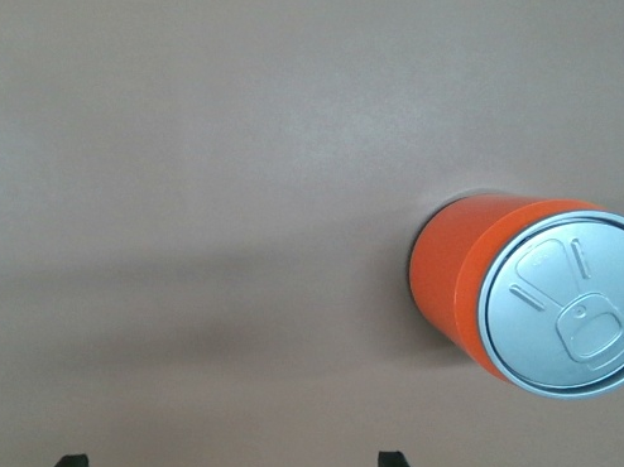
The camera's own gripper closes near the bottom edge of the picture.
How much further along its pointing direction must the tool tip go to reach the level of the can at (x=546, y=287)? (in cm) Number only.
24.3
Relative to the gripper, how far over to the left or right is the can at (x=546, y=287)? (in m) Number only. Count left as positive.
-0.245
